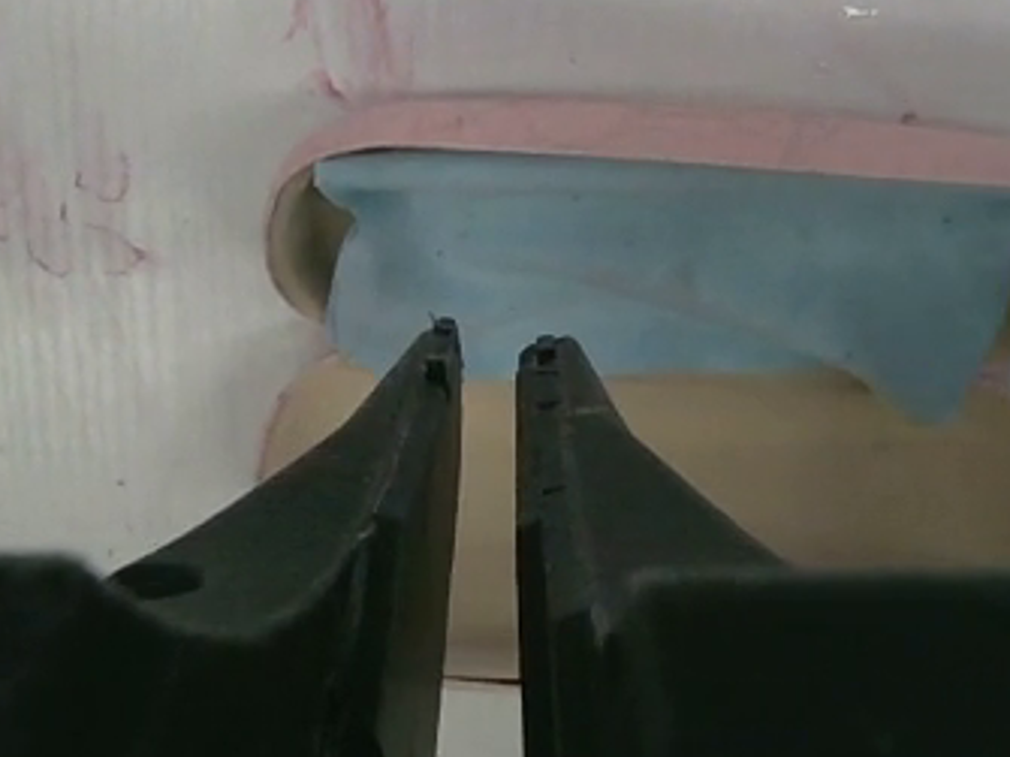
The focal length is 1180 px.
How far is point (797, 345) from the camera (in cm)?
22.0
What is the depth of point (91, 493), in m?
0.231
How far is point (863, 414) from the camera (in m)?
0.236
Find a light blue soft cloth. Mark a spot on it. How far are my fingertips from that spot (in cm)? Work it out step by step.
Where the fingertips would meet: pixel (499, 362), depth ≈ 14.9 cm
Light blue soft cloth: pixel (673, 266), depth ≈ 21.3 cm
Ahead = object depth − fingertip depth = 21.3 − 14.9 = 6.4 cm
Right of the fingertips ≈ 2.9 cm
Down from the fingertips ≈ -0.9 cm
Total distance = √(ahead² + right² + down²) = √(6.4² + 2.9² + (-0.9)²) = 7.1 cm
